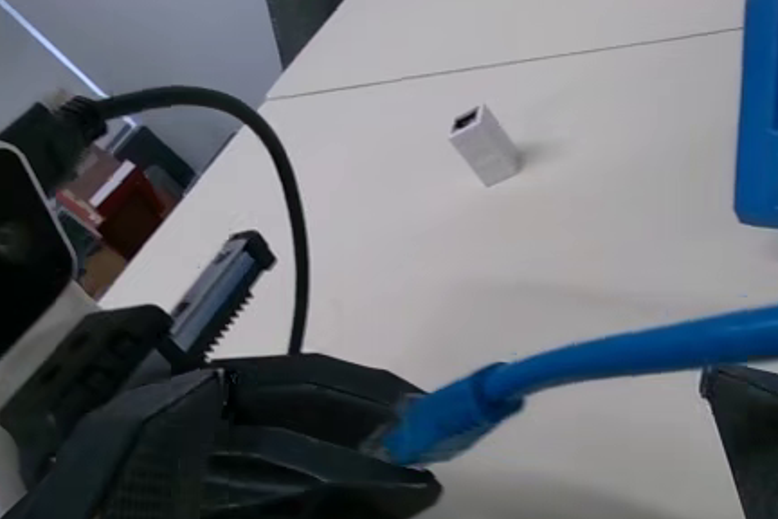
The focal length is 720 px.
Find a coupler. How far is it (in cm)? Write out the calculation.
Location: (483, 145)
Endpoints: (466, 160), (505, 132)
Size in the image = √((505 - 466)² + (160 - 132)²) = 48 px
Real size ≈ 2.3 cm
Distance = focal length × real size / size in the image = 720 × 2.3 / 48 = 34.5 cm
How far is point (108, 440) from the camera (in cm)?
7.2
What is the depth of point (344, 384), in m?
0.145
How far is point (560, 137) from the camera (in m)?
0.339
